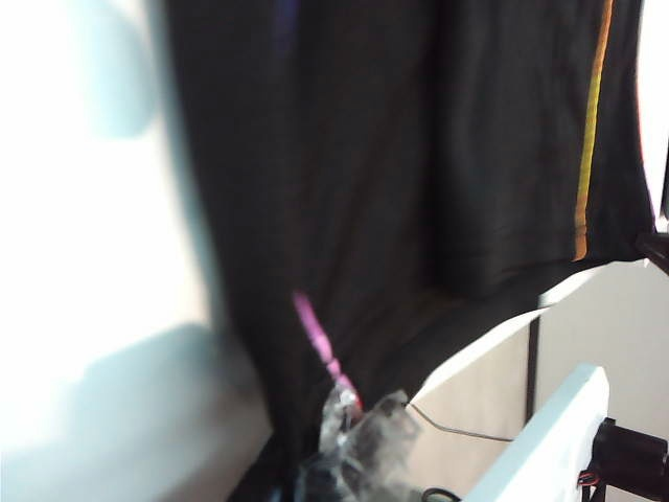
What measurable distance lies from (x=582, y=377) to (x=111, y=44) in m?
0.513

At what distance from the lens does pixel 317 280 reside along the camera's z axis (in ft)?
0.481

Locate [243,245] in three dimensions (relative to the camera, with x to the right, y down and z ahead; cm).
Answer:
(-2.5, -0.2, 11.8)

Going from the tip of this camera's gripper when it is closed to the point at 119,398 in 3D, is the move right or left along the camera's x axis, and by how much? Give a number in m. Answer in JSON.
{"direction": "left", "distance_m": 0.038}

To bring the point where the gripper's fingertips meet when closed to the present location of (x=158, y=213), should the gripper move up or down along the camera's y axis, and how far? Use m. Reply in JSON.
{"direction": "up", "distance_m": 0.046}

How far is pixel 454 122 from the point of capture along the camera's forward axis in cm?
18.7

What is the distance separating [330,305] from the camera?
152 millimetres

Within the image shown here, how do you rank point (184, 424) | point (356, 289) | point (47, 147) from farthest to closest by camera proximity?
point (356, 289)
point (184, 424)
point (47, 147)

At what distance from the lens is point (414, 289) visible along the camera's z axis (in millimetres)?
192

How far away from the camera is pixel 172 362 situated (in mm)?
110

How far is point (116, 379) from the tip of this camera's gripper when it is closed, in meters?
0.041

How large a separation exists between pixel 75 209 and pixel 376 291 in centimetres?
10.5

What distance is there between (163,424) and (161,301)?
0.097 ft

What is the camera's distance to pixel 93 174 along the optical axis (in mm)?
91

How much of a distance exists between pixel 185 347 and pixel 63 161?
49mm

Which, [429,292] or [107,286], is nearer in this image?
[107,286]

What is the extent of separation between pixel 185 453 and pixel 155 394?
20 mm

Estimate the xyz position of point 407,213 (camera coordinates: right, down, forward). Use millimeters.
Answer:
(25, -15, 182)

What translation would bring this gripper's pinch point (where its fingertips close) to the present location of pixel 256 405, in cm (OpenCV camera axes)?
(-1.5, 0.5, 3.8)

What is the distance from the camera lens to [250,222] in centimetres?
11.7

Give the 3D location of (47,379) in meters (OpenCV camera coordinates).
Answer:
(-0.056, 0.024, 0.090)

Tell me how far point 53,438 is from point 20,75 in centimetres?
6.7

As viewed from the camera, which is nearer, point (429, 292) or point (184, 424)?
point (184, 424)

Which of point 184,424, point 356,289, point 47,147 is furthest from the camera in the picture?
point 356,289

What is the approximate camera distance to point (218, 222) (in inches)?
4.49

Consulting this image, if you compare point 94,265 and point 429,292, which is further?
point 429,292

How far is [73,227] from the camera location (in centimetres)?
8.9
